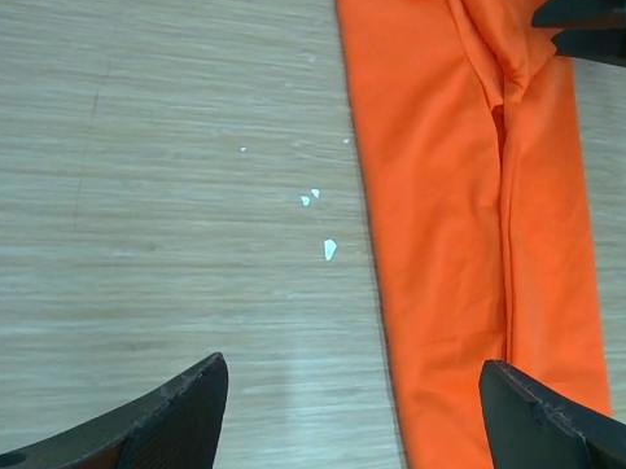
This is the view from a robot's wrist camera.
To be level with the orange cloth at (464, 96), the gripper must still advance 33.1 cm.
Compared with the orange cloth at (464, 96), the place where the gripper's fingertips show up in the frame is lower.
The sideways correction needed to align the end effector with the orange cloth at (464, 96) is 8.7 cm to the right.
